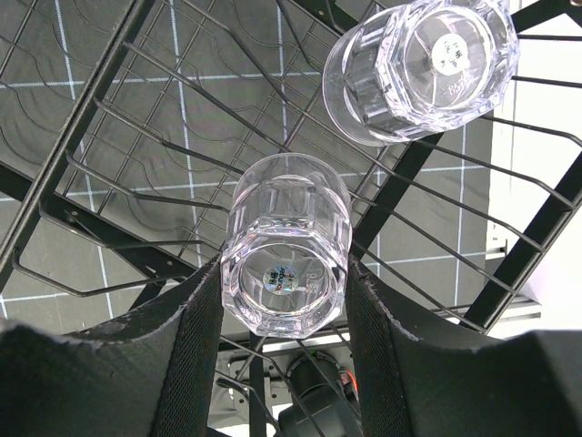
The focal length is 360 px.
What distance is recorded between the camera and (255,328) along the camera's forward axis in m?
0.131

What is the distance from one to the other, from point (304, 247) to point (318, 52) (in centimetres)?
30.6

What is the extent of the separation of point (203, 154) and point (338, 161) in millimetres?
147

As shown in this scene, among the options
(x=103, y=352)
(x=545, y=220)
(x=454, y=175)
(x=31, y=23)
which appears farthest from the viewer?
(x=454, y=175)

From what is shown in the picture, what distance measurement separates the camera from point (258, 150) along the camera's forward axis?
15.05 inches

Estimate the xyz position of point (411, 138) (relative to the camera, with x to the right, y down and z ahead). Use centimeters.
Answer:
(5.3, -3.5, 15.8)

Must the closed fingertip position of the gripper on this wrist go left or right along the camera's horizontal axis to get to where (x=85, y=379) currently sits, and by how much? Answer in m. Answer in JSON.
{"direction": "left", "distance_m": 0.016}

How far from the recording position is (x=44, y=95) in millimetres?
345

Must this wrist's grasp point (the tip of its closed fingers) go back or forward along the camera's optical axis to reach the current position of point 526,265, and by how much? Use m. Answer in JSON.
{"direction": "forward", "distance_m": 0.019}

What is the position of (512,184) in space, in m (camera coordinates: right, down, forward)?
(0.267, -0.041, 0.428)

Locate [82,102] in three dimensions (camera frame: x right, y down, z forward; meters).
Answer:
(-0.076, -0.042, 0.127)

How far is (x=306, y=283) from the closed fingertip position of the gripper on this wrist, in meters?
0.022

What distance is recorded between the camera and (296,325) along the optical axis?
0.433 feet

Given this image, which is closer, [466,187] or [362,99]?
[362,99]

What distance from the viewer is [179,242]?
387 millimetres

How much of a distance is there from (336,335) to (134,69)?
36.5 centimetres

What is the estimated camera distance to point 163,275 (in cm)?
32.1

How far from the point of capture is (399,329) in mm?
74

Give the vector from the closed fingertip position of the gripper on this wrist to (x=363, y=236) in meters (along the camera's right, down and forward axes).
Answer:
(0.078, 0.001, 0.231)

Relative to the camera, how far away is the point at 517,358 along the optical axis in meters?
0.032

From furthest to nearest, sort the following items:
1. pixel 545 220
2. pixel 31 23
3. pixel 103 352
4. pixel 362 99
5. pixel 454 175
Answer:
pixel 454 175, pixel 31 23, pixel 545 220, pixel 362 99, pixel 103 352

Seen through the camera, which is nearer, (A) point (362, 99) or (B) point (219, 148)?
(A) point (362, 99)

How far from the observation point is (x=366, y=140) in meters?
0.180

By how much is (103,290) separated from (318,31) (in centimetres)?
35.9

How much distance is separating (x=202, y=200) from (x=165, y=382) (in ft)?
1.140

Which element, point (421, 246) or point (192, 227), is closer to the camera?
point (192, 227)

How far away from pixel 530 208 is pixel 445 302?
0.517ft
